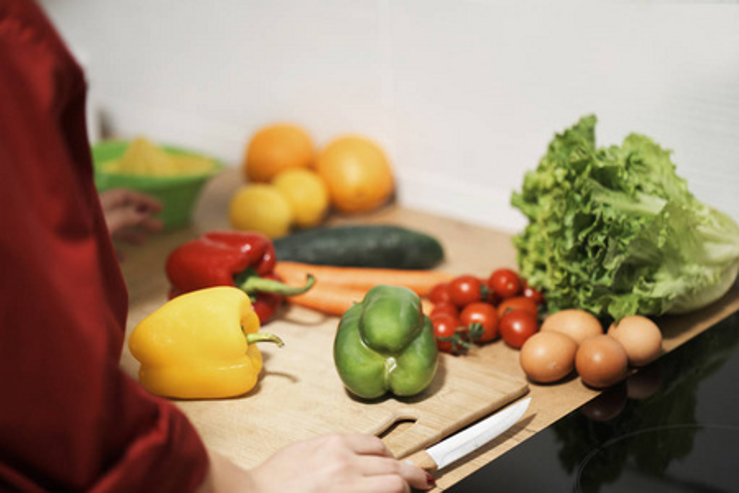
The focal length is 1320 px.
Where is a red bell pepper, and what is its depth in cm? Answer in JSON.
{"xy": [232, 268], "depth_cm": 124.7}
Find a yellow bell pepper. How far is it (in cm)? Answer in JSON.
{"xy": [201, 345], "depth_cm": 113.6}
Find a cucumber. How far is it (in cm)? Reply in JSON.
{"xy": [362, 247], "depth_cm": 139.0}
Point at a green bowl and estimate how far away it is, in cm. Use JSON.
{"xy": [155, 186], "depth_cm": 148.4}
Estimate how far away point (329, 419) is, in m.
1.097
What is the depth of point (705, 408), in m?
1.100
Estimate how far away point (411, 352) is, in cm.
110.2
